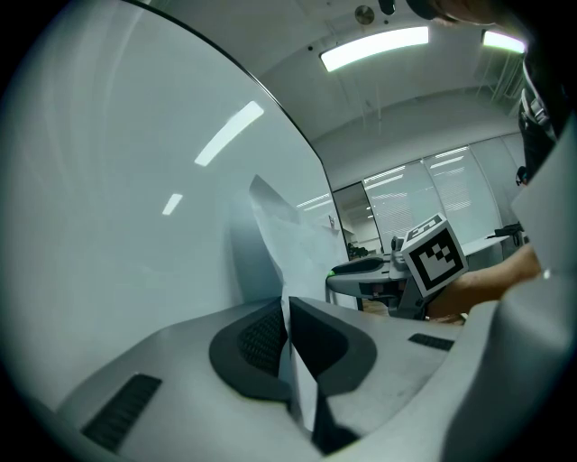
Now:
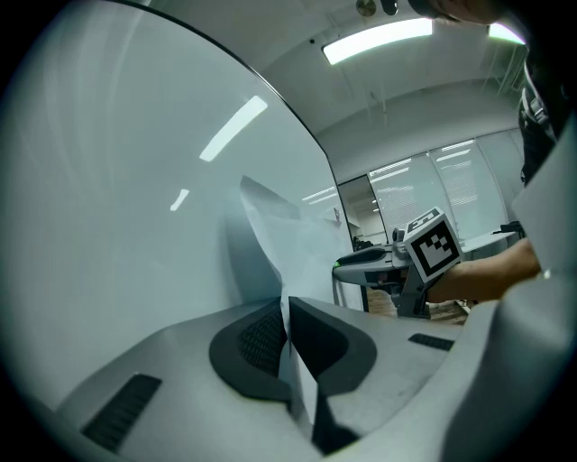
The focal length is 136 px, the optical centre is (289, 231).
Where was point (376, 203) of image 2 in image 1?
[370, 210]
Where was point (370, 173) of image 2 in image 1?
[364, 180]
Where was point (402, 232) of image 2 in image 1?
[401, 240]
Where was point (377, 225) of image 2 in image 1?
[371, 231]
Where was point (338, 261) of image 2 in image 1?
[333, 269]
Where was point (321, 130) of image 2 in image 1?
[317, 137]
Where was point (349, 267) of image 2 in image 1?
[343, 277]
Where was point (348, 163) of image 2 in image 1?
[343, 170]
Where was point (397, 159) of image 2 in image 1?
[391, 166]
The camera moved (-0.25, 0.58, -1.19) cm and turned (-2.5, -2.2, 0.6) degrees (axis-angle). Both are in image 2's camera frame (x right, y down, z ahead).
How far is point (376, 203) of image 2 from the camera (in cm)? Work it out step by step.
Same point in image 1: (370, 210)
Lens distortion: too large to triangulate
Depth by eye ≈ 216.9 cm
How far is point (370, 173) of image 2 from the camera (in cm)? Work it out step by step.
Same point in image 1: (364, 180)
Lens distortion: too large to triangulate
Depth by eye ≈ 213.3 cm
